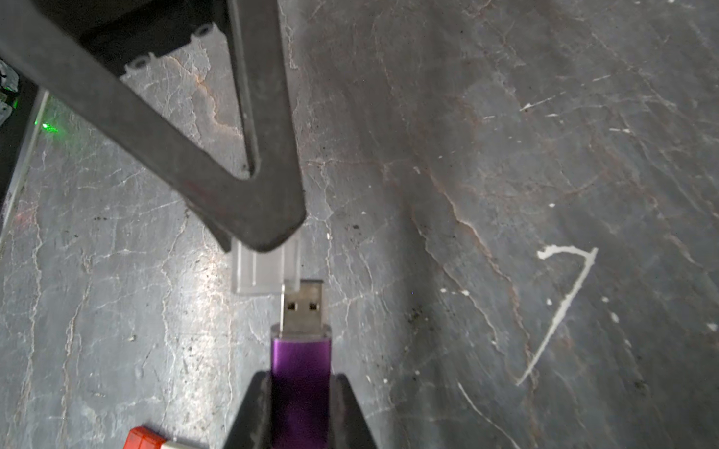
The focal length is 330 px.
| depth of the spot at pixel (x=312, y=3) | 22.0 centimeters |
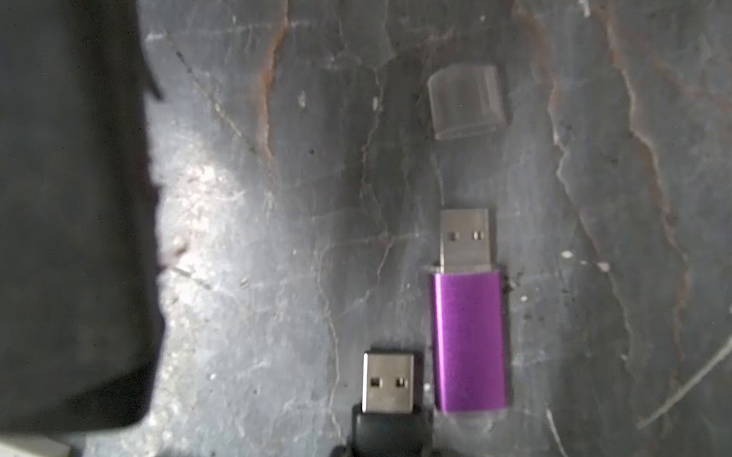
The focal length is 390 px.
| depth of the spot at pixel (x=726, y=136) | 9.4 centimeters |
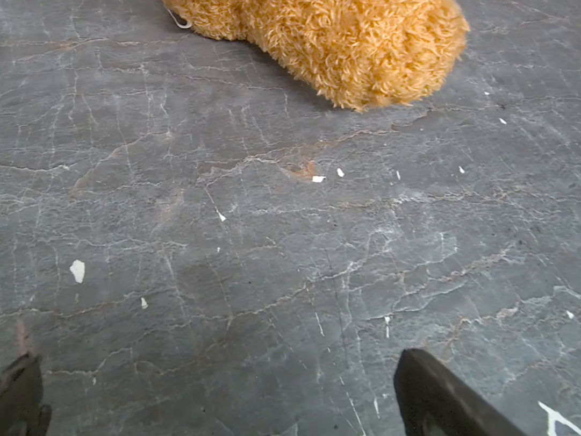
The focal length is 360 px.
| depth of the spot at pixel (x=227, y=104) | 21.7 centimeters |
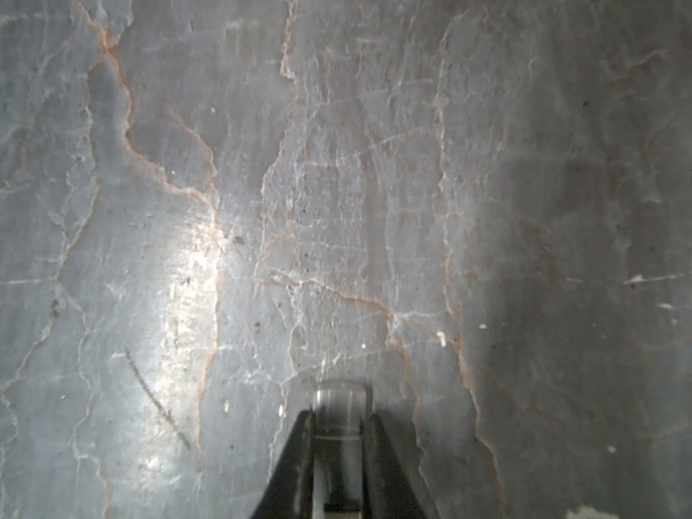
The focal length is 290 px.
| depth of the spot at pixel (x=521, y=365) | 9.6 centimeters |
